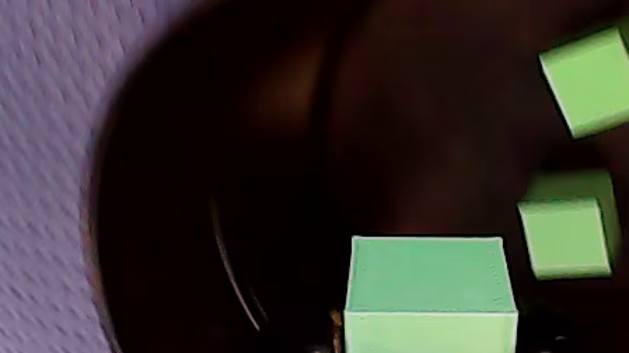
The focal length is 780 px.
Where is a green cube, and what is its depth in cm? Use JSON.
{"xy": [569, 217], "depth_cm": 21.0}
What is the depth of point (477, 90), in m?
0.233
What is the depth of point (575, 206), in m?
0.209
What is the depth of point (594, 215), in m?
0.208
